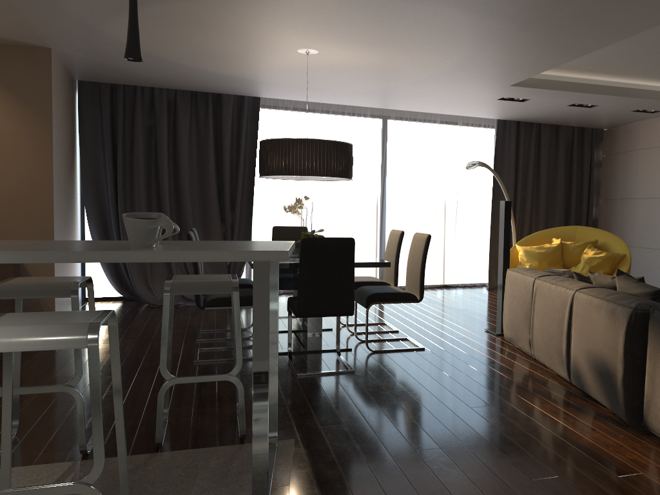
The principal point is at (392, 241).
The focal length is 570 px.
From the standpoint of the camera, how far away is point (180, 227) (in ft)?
22.6

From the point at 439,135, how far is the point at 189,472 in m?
6.68

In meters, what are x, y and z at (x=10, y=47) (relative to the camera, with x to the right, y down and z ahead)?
(-3.24, -1.65, 4.82)

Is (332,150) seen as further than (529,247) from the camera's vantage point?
No

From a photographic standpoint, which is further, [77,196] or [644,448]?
[77,196]

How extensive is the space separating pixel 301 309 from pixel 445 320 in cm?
248

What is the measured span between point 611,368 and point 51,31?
15.5ft

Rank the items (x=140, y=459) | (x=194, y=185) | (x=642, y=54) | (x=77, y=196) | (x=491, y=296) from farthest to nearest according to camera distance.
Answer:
(x=491, y=296)
(x=194, y=185)
(x=77, y=196)
(x=642, y=54)
(x=140, y=459)

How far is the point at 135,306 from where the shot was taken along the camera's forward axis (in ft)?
21.2

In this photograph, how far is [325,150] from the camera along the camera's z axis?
455 cm

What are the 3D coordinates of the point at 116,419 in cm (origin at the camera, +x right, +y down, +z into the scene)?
(-99, 64, 204)

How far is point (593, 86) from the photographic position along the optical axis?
6.33 metres

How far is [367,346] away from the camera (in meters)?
4.59

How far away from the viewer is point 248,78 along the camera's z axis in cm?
591

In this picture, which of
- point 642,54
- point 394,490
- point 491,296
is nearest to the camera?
point 394,490

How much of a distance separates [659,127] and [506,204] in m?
3.68

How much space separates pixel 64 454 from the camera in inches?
103

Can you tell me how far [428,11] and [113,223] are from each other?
4.65 meters

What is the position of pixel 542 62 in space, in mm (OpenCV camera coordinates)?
(1336, -1598, 5044)

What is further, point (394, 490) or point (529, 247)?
point (529, 247)

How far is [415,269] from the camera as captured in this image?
4.83 m

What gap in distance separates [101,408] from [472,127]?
753cm

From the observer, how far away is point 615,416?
129 inches
